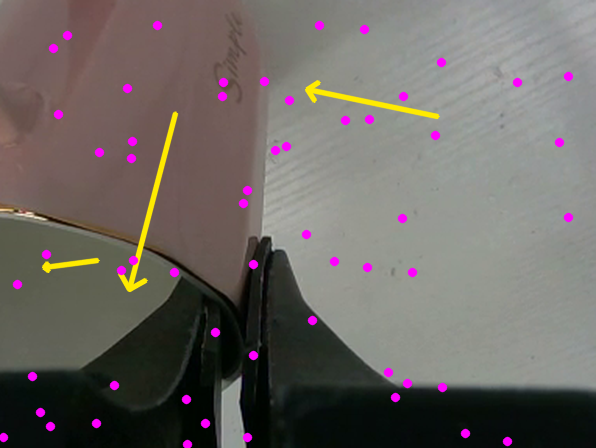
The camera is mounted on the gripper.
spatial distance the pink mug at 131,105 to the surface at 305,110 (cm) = 10.8
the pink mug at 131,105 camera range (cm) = 11.1
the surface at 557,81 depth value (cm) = 20.0
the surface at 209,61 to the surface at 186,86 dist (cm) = 1.3
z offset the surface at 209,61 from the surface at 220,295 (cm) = 2.6
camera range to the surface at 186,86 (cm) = 12.2
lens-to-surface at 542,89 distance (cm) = 20.2
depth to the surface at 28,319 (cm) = 14.7
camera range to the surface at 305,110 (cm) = 21.2
